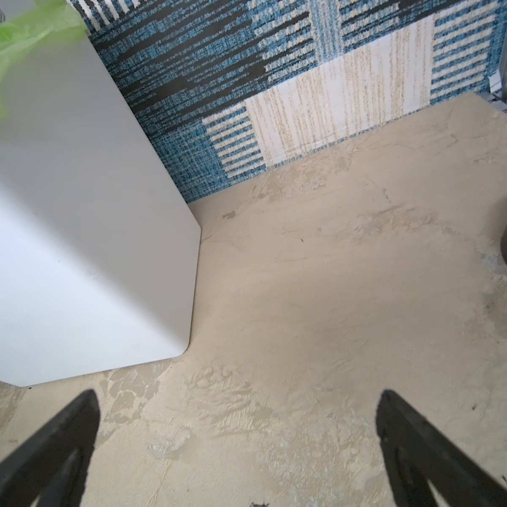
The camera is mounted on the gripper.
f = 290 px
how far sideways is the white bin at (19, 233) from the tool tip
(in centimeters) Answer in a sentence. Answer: For the fingers to line up with the white bin at (19, 233), the hand should shift 13.1 centimeters left.
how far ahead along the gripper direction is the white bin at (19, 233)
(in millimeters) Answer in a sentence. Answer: To be level with the white bin at (19, 233), the gripper must still advance 99 millimeters.
